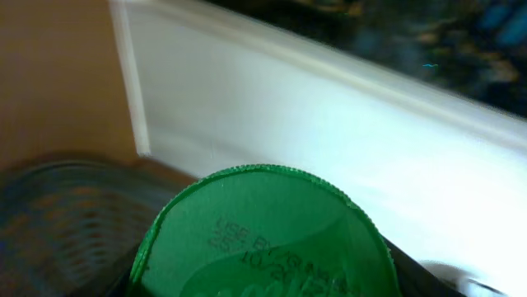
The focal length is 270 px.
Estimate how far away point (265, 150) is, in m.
0.559
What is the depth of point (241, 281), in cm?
6.2
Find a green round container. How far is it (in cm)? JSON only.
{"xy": [265, 239], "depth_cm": 6.6}
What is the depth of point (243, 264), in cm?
6.4
